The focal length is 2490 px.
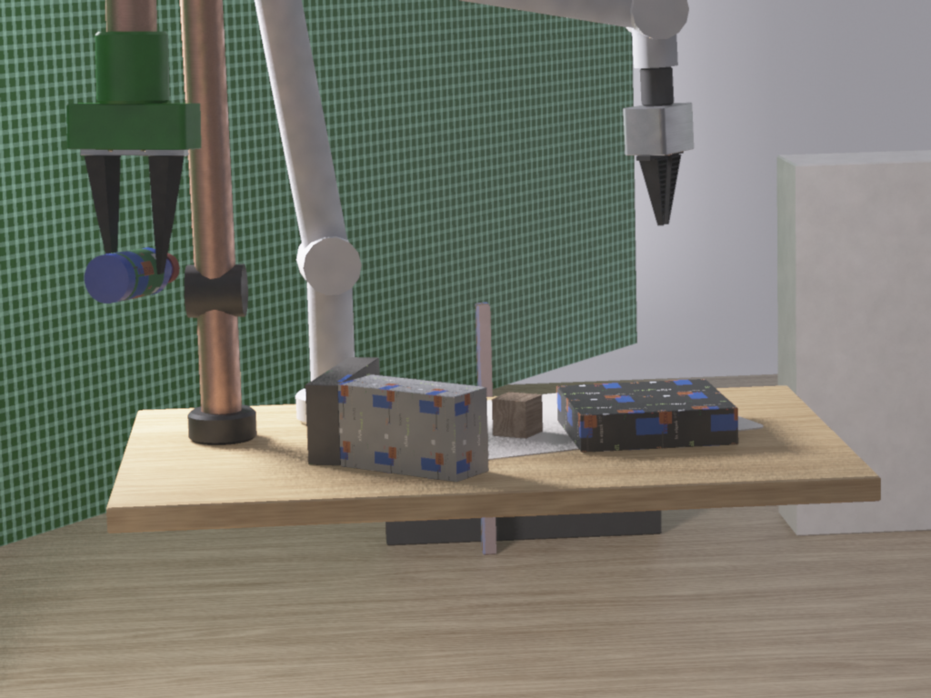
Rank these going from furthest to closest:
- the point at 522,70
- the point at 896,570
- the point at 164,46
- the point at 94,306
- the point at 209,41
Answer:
the point at 522,70 > the point at 94,306 > the point at 896,570 > the point at 209,41 > the point at 164,46

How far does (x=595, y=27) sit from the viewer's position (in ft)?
25.84

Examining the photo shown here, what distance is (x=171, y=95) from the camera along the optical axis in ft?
20.34

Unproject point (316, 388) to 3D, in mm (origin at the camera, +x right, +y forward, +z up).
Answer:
(-168, 2809, -45)

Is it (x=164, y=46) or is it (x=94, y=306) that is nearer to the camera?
(x=164, y=46)

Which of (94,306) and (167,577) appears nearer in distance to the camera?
(167,577)

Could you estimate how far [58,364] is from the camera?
5932 mm

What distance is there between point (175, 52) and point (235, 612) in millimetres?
1638

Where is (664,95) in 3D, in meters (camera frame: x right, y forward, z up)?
(0.243, 3.049, 0.310)

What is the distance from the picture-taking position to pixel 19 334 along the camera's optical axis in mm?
5814

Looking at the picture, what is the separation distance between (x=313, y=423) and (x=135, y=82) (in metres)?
0.59

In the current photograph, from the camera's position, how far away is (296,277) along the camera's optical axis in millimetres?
6683

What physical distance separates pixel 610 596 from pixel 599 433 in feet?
8.06

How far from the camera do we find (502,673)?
4.75 m

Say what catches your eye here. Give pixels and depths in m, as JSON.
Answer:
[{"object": "box", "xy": [414, 427], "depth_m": 2.744}, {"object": "bottle", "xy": [127, 275], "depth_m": 2.331}]

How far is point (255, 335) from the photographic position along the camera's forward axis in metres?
6.55

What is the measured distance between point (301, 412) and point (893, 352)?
9.369 feet

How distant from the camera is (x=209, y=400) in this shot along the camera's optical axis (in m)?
2.95
